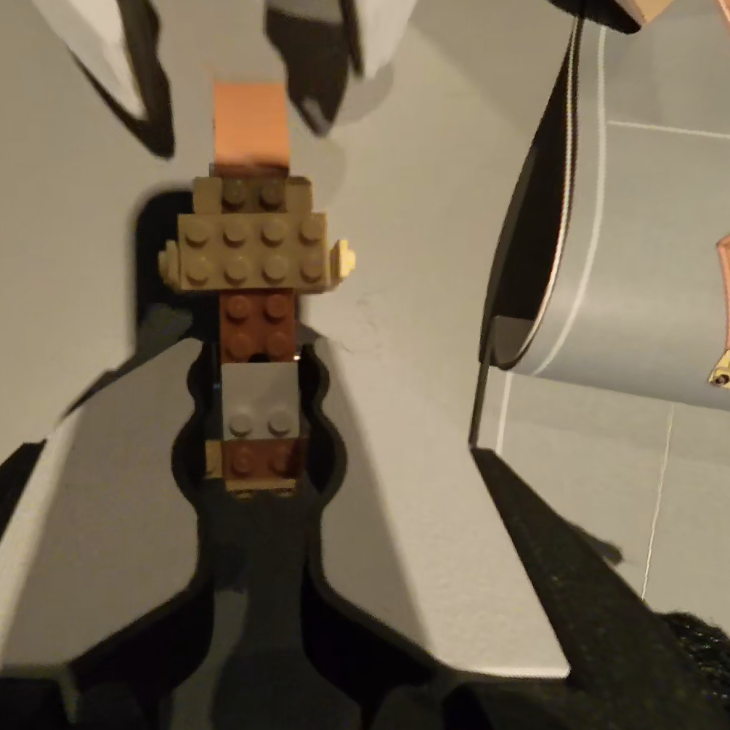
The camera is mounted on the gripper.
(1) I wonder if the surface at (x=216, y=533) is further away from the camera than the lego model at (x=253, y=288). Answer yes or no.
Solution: yes
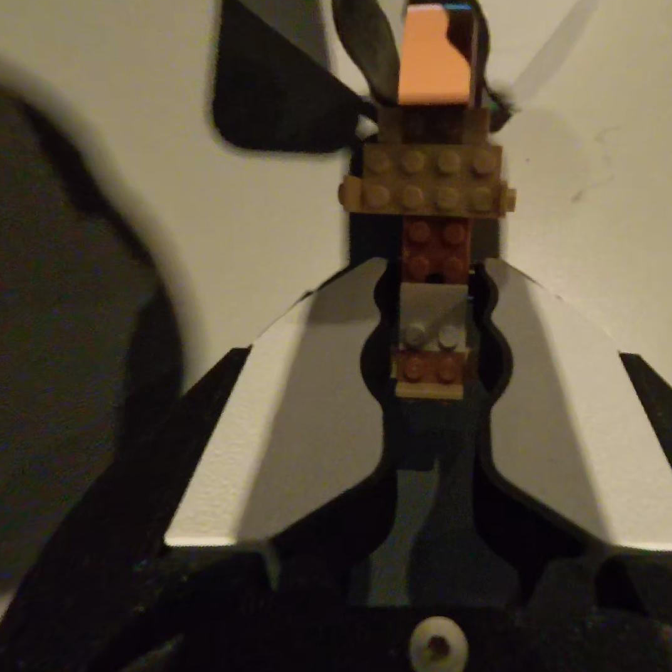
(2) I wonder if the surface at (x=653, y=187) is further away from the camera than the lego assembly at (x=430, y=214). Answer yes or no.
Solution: yes
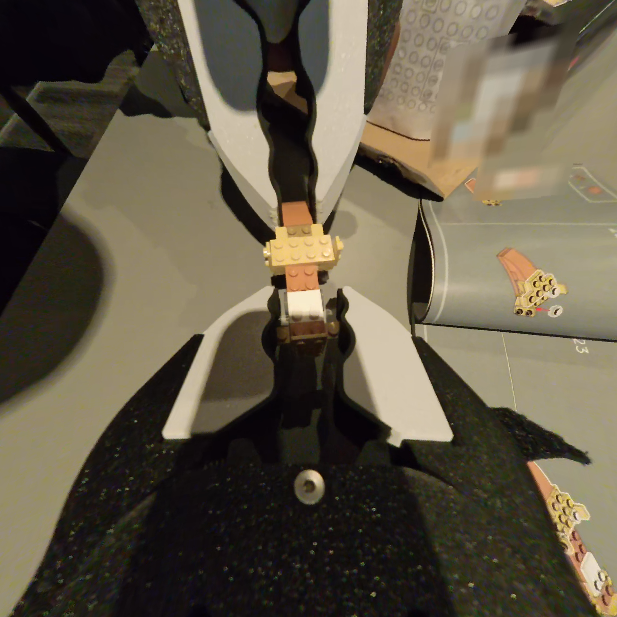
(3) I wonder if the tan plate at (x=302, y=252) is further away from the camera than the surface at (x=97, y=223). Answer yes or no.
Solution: no
